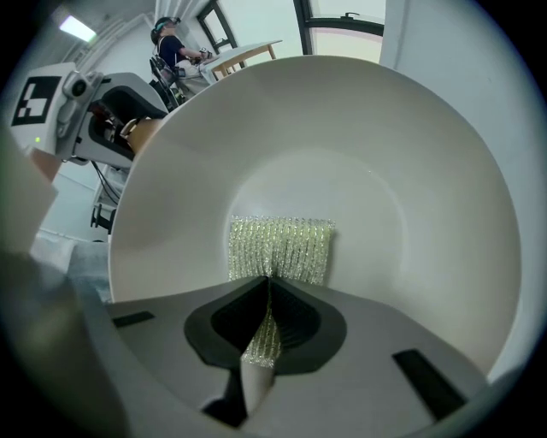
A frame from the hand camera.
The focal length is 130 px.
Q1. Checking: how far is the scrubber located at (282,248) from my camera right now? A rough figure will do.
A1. 13 centimetres

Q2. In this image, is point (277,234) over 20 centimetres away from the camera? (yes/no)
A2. no

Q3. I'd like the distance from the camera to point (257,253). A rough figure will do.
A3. 13 centimetres

